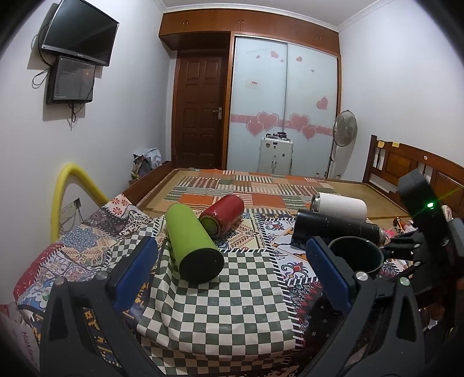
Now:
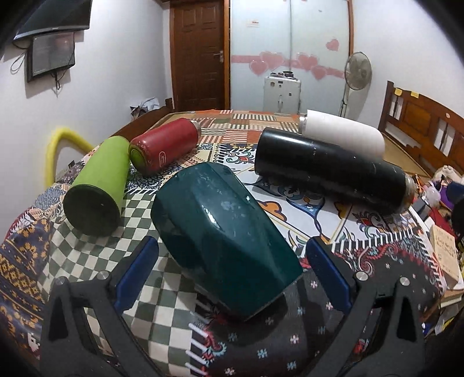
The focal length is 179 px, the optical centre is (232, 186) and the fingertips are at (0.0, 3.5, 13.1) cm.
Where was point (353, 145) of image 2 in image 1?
[347, 215]
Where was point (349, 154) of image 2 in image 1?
[346, 222]
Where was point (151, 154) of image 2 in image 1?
[223, 223]
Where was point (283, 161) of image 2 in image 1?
[309, 230]
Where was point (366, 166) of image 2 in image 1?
[355, 229]
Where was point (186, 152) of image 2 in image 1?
[235, 220]
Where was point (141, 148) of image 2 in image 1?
[217, 220]
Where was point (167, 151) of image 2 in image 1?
[231, 221]
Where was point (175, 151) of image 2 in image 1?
[232, 221]
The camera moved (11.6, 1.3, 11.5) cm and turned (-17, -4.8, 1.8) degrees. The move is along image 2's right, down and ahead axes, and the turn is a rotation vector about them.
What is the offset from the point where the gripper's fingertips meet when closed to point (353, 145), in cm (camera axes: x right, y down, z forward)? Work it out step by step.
In image 1: (347, 215)
Lens distortion: too large to triangulate
Estimated depth ≈ 18.9 cm
Right of the camera ≈ 15.8 cm
Down from the camera ≈ -5.3 cm
Offset = (right, down, depth) − fingertips = (15.8, -5.3, 18.9) − (0.0, 3.5, 13.1) = (15.8, -8.8, 5.8) cm
Between the fingers? no
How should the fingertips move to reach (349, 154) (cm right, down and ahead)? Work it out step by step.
In image 1: (346, 222)
Lens distortion: too large to triangulate
Estimated depth ≈ 15.8 cm
Right of the camera ≈ 12.5 cm
Down from the camera ≈ -3.5 cm
Offset = (right, down, depth) − fingertips = (12.5, -3.5, 15.8) − (0.0, 3.5, 13.1) = (12.5, -7.0, 2.7) cm
Between the fingers? no
